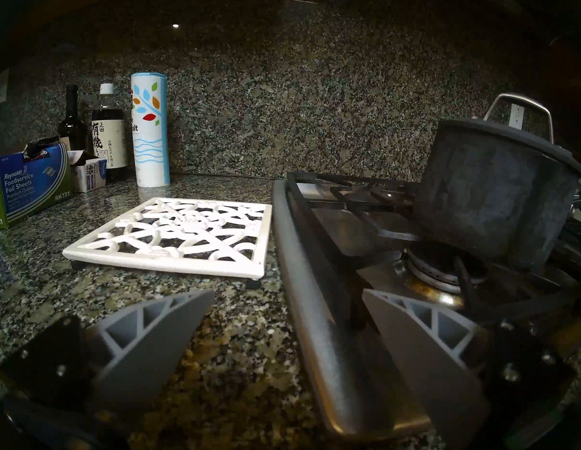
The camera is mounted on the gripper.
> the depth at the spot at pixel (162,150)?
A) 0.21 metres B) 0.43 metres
B
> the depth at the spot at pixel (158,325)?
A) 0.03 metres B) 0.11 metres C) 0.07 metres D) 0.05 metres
C
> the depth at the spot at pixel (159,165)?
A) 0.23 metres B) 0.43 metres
B
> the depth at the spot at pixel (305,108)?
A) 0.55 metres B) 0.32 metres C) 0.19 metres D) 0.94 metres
A
